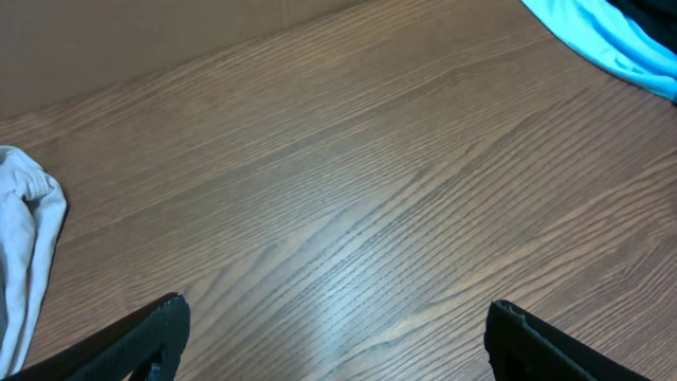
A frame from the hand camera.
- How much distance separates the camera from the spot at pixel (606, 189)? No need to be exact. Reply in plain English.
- Measured from the camera, the spot at pixel (606, 189) is 39 cm away.
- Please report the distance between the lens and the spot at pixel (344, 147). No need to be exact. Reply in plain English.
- The camera's distance to the spot at pixel (344, 147) comes out to 38 cm.
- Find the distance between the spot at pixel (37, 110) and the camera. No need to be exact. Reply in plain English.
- The image puts the spot at pixel (37, 110) at a depth of 37 cm.
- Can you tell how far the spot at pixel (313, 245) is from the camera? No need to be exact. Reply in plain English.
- In camera coordinates, the spot at pixel (313, 245) has a depth of 34 cm.
